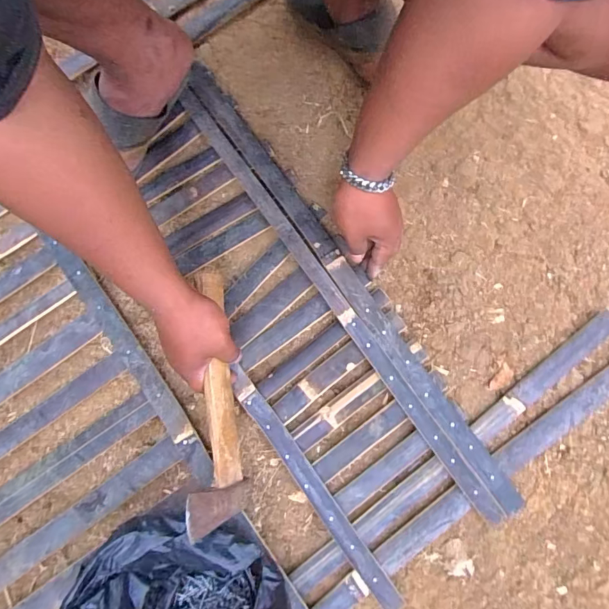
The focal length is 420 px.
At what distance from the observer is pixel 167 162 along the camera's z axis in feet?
1.854

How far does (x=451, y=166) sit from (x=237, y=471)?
1.592ft

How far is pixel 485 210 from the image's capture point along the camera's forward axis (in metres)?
0.563

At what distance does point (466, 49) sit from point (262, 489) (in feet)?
1.641

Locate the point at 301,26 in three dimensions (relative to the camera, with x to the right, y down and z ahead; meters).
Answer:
(-0.004, -0.399, 0.586)

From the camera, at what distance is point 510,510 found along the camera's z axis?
49.6 cm

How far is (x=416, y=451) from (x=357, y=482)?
82 millimetres

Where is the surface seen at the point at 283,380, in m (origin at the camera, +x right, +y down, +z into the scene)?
(-0.026, 0.096, 0.533)

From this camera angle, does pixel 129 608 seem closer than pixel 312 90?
Yes

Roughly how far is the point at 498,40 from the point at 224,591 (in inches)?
23.14

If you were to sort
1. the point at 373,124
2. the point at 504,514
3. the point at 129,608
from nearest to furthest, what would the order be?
the point at 373,124, the point at 129,608, the point at 504,514

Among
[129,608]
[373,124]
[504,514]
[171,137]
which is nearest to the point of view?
[373,124]

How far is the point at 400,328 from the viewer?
0.535 meters

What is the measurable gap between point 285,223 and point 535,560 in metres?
0.514

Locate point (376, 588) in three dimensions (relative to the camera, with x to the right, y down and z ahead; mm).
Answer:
(84, 325, 491)

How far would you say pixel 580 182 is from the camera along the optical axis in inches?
22.33

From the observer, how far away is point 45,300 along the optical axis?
1.786 ft

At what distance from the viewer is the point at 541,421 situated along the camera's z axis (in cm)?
52.2

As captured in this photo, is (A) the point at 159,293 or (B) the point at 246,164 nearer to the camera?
(A) the point at 159,293

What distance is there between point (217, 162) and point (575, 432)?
58.3cm

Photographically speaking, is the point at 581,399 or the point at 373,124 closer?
the point at 373,124

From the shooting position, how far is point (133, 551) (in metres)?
0.444

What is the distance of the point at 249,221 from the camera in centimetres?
55.7
